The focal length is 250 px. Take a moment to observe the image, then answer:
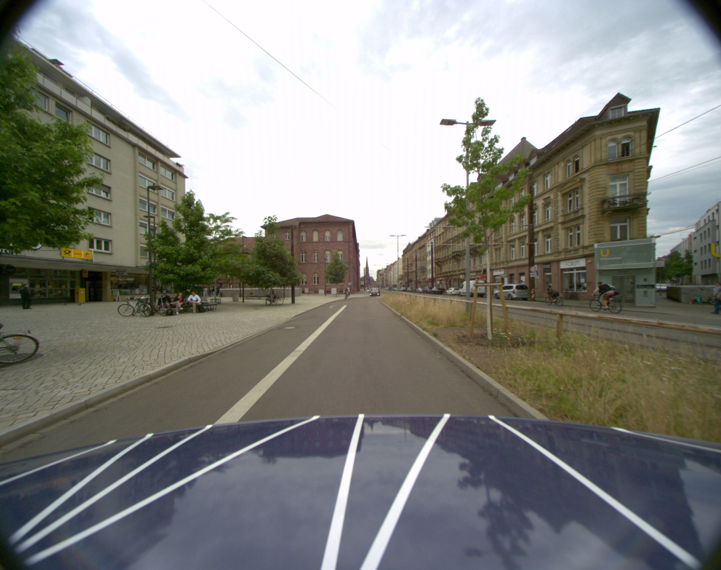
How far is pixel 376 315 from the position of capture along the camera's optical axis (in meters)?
14.6

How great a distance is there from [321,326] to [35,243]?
317 inches

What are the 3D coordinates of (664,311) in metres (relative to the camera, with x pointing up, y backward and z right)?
(-1.39, -14.70, 17.55)

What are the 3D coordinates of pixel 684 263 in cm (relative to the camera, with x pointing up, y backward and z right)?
(680, -7049, 8981)

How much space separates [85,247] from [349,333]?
7538 millimetres

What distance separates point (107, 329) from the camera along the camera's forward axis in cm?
1046

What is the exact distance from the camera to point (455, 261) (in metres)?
57.8

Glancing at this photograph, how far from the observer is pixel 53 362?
5.94 meters

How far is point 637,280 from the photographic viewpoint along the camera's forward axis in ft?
55.6

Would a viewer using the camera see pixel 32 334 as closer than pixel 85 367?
No

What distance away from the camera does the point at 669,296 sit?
23764 millimetres

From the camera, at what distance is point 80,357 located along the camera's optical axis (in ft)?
20.6

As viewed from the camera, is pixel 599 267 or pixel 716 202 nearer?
pixel 599 267

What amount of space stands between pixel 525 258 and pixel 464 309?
27.0 m

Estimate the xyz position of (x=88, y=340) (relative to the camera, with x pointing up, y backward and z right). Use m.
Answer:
(-1.75, -8.40, -9.07)

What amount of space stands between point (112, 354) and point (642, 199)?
34248 mm

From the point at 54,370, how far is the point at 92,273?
30.3m

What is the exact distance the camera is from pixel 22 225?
4897 millimetres

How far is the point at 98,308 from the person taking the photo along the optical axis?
18936 millimetres

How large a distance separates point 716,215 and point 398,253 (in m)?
61.4

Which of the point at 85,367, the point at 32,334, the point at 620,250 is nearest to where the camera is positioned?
the point at 85,367

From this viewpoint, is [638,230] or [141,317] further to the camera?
[638,230]

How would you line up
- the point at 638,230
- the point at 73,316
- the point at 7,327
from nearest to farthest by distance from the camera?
1. the point at 7,327
2. the point at 73,316
3. the point at 638,230
